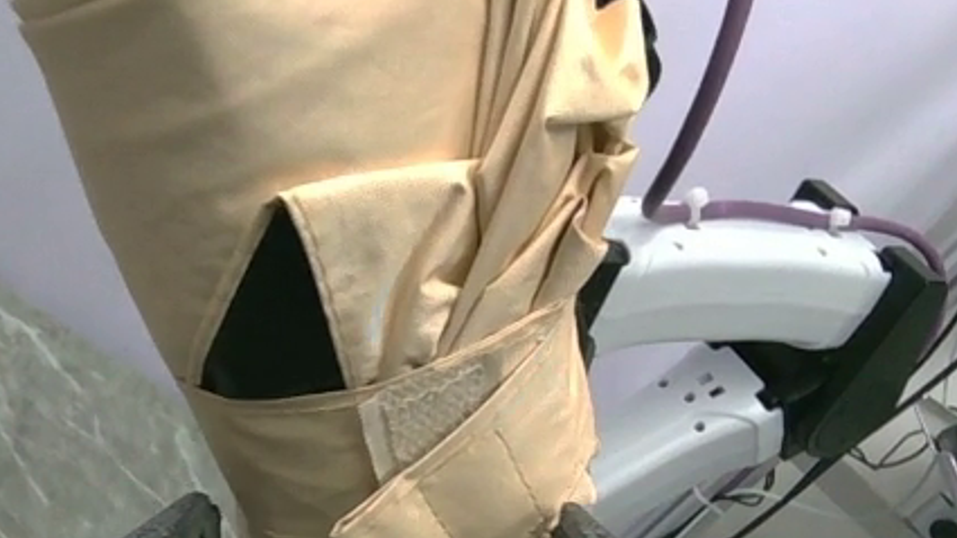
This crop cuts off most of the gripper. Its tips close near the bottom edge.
Input: What's the straight-line gap from fingertip to the beige fabric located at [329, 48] in cm? Leave out the unit.
Output: 7.7
